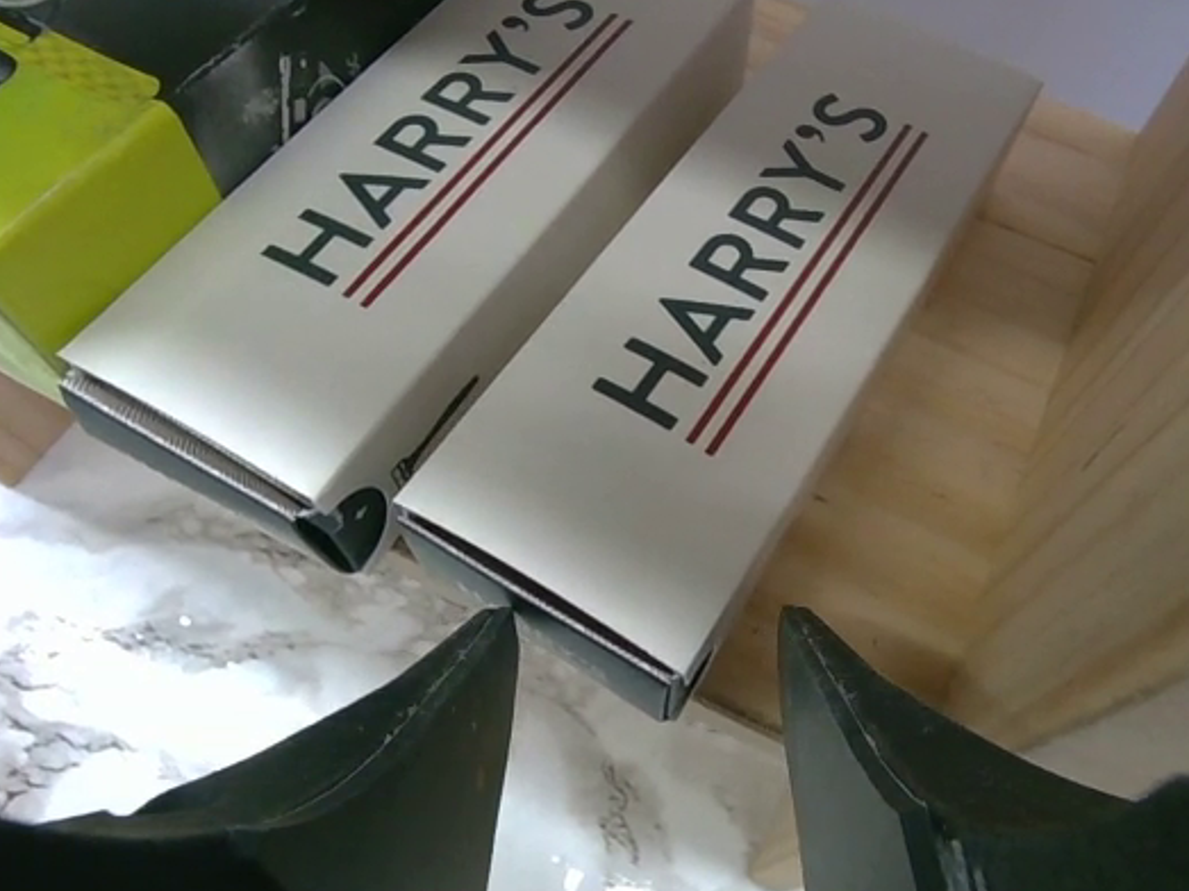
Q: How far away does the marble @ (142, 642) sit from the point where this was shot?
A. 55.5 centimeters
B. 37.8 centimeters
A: B. 37.8 centimeters
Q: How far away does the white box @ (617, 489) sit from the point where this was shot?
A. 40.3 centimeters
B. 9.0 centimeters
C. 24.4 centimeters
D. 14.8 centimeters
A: D. 14.8 centimeters
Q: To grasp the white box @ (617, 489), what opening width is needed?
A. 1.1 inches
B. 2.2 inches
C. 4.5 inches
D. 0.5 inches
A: B. 2.2 inches
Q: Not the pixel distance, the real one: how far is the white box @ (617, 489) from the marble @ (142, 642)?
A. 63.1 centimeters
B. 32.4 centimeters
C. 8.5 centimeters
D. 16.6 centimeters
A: B. 32.4 centimeters
